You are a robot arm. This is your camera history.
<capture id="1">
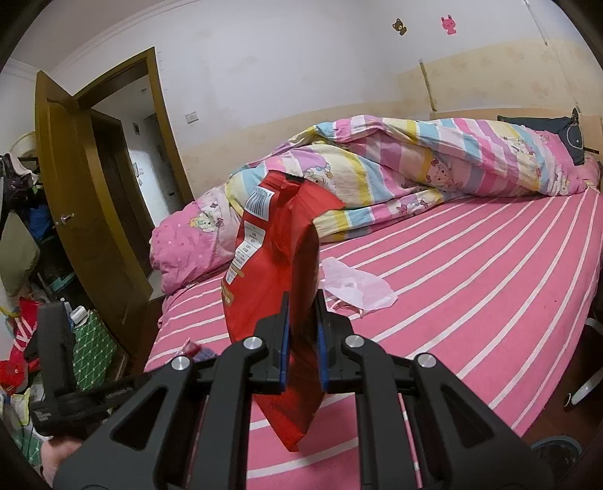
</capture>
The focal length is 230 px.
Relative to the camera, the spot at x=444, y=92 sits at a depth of 127.3 centimeters.
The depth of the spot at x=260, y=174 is 61.3 centimeters.
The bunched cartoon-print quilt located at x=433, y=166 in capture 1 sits 53.0 centimeters from the camera.
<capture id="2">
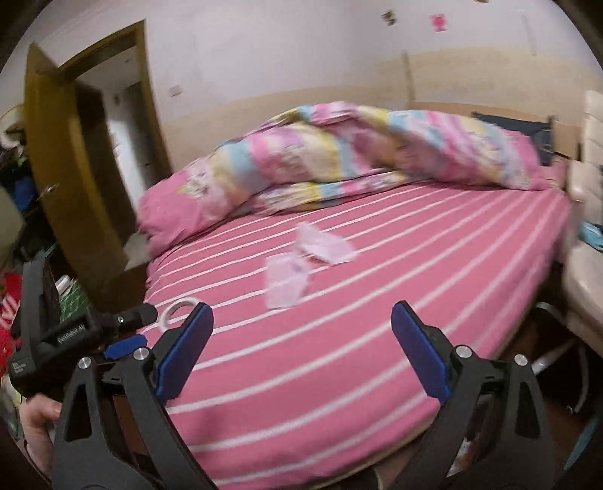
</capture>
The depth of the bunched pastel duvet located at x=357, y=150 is 66.4 centimeters.
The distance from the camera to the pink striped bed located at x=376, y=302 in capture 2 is 31.6 centimeters.
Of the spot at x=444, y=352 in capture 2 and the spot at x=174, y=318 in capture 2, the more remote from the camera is the spot at x=174, y=318 in capture 2.
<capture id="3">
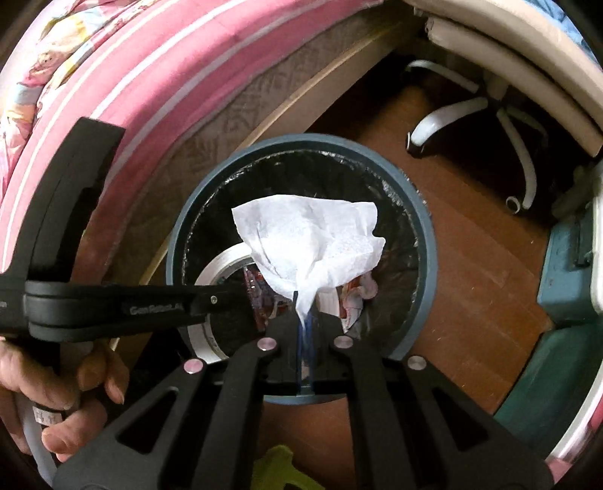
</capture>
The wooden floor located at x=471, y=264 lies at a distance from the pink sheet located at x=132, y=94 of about 62.0 centimeters.
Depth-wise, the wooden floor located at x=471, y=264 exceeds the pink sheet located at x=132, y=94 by 27.3 centimeters.
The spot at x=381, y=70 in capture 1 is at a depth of 152.8 centimeters.
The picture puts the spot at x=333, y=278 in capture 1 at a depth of 49.7 centimeters.
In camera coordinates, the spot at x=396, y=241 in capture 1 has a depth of 55.7 centimeters.
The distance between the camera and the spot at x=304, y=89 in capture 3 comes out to 25.5 centimeters.
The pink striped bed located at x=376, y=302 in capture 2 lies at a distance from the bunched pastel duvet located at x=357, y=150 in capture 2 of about 51.2 centimeters.
